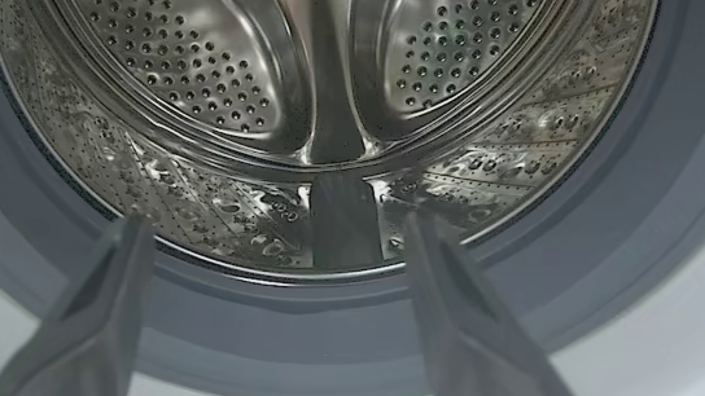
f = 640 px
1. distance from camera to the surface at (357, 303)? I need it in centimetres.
36.0 centimetres
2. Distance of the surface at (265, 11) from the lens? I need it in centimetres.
59.7 centimetres
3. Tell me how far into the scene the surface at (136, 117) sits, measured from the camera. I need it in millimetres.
641 millimetres
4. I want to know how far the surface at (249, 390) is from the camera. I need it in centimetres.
31.5 centimetres
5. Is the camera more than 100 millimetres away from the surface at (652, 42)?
yes
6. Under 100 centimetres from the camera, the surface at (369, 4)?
yes
